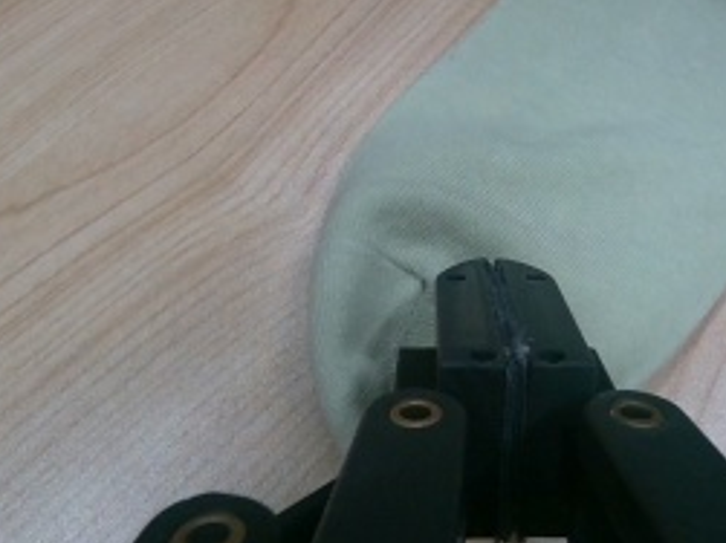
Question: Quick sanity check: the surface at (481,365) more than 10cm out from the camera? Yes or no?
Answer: No.

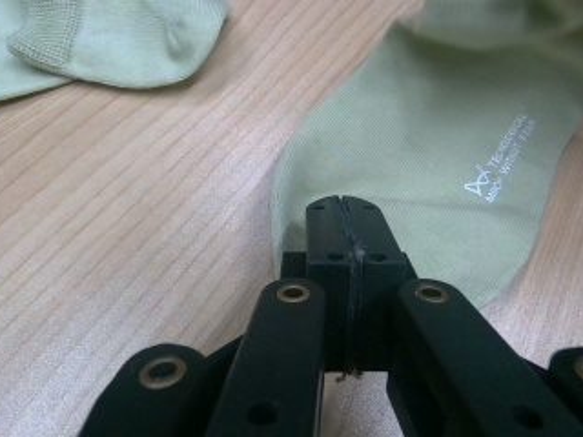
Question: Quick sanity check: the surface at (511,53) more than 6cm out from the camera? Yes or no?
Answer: Yes.

